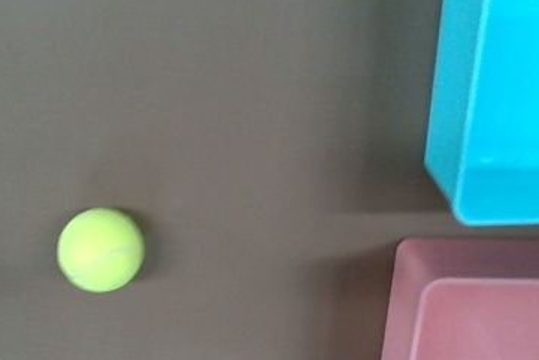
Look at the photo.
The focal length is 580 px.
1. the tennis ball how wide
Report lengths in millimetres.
That'd be about 67 millimetres.
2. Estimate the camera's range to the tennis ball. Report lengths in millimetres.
Maybe 442 millimetres.
